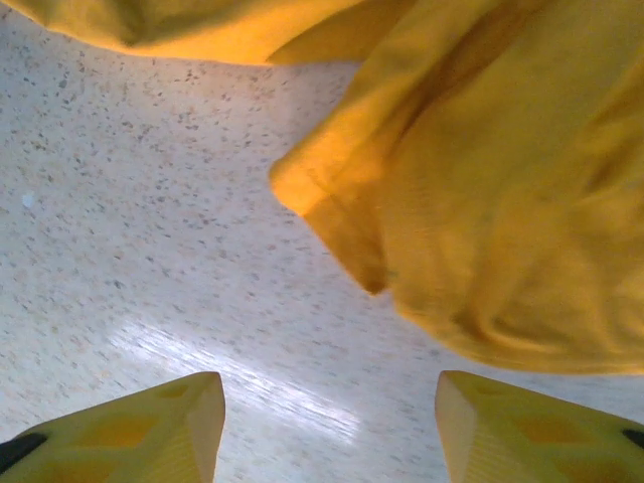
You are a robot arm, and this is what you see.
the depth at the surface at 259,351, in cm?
It's roughly 22.9 centimetres from the lens.

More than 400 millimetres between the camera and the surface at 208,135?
Nope.

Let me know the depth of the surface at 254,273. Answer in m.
Close to 0.224 metres.

